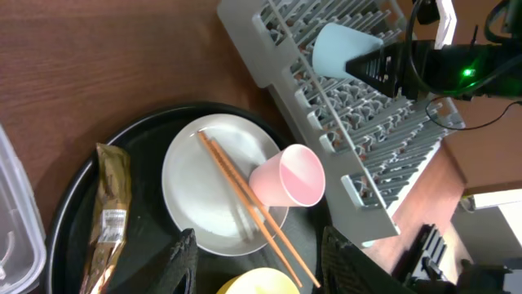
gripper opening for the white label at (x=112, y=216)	2.2cm
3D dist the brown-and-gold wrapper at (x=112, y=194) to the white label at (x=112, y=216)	2.1cm
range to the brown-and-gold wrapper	25.8cm
